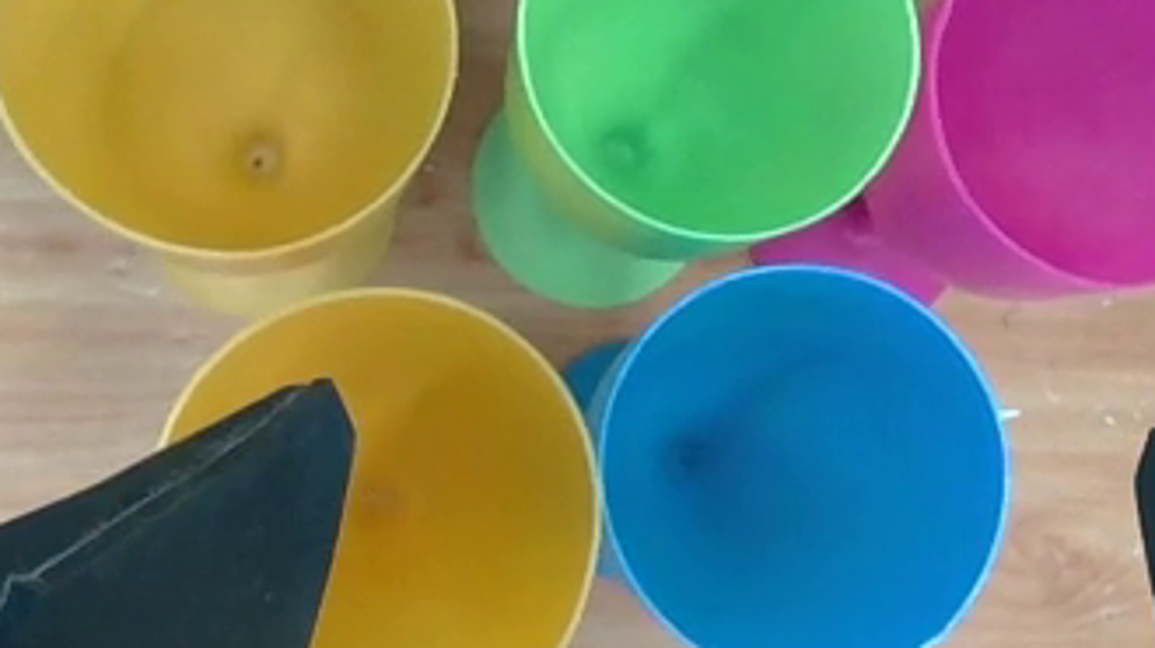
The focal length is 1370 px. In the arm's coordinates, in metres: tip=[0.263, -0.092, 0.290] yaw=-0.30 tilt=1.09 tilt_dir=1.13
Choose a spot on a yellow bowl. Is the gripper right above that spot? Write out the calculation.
Yellow bowl: pixel (470, 520)
Going straight down, the gripper lands at: (584, 480)
Error right in the image ~ -0.017 m
Error up in the image ~ -0.007 m
Image right, in the arm's axes = (cos(yaw), sin(yaw)) = (cos(-0.30), sin(-0.30)) = (0.955, -0.296)
Image up, in the arm's axes = (-sin(yaw), cos(yaw)) = (0.296, 0.955)
Move = error right * image right + error up * image up = -0.017 * (0.955, -0.296) + (-0.007) * (0.296, 0.955) = (-0.018, -0.002) m
New position = tip + move = (0.263, -0.092) + (-0.018, -0.002) = (0.245, -0.094) m
Length of the move = sqrt((-0.018)**2 + (-0.002)**2) = 0.018 m
Lined up (within 0.02 m)? 0.018 < 0.02, so yes
